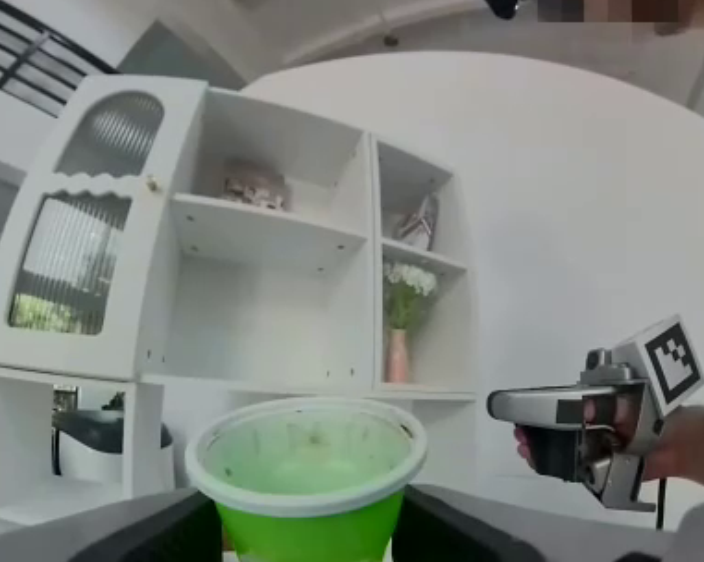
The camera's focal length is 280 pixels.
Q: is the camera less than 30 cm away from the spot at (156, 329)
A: nope
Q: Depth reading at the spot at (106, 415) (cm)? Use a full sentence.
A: In camera coordinates, the spot at (106, 415) has a depth of 81.8 cm.
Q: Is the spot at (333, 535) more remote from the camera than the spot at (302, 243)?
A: nope
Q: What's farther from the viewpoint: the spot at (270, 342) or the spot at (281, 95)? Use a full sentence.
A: Of the spot at (270, 342) and the spot at (281, 95), the one sitting further away is the spot at (281, 95).
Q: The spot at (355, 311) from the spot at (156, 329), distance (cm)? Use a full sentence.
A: The real-world distance between the spot at (355, 311) and the spot at (156, 329) is approximately 39.9 cm.
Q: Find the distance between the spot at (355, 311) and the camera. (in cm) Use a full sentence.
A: In camera coordinates, the spot at (355, 311) has a depth of 58.8 cm.
